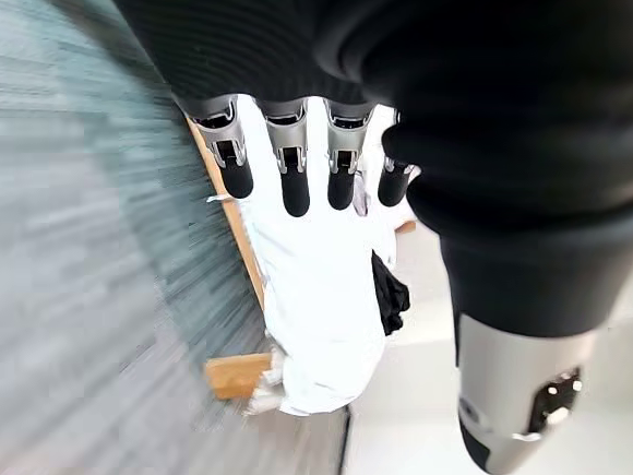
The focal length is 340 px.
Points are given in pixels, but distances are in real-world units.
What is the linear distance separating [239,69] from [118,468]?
1.016m

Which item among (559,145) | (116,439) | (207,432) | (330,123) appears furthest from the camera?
(207,432)

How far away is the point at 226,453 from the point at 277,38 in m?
1.337

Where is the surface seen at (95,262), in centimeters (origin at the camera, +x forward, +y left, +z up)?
(86.3, 53.4, -6.3)

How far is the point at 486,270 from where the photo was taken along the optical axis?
72 mm

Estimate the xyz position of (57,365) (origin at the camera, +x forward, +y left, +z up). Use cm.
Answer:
(73.0, 53.8, -26.7)

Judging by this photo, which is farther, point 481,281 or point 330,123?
point 330,123

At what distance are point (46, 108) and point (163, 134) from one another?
36.6 centimetres

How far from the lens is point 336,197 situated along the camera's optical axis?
0.181m

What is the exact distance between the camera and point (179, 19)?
0.231 ft

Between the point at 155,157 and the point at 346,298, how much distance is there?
74.6 cm

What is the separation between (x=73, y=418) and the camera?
2.402 feet

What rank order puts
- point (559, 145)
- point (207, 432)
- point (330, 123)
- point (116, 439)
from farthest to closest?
point (207, 432) > point (116, 439) > point (330, 123) > point (559, 145)

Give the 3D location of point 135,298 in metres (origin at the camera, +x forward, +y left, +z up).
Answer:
(0.942, 0.483, -0.166)

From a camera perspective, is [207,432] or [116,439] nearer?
[116,439]

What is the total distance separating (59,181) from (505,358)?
0.994 metres

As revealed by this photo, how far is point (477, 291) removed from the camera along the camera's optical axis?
0.250 feet

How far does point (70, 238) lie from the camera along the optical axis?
82.3 cm

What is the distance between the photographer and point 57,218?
31.66 inches

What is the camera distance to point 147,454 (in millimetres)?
868

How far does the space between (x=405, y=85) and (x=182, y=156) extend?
130.9 cm

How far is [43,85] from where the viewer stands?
2.782ft

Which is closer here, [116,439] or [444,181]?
[444,181]
